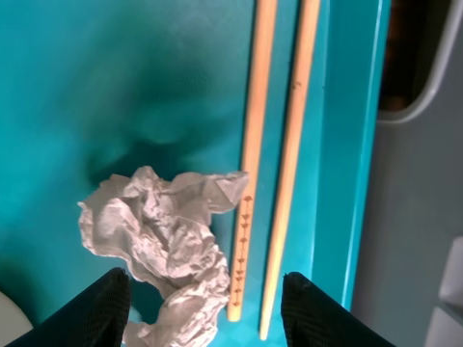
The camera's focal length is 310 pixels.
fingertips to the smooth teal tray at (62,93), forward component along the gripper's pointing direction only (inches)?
Roughly 2.2in

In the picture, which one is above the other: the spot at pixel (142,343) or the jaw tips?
The jaw tips

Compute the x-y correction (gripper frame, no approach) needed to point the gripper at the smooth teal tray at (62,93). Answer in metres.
0.058m left, 0.046m up

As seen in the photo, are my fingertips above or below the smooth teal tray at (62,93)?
Below

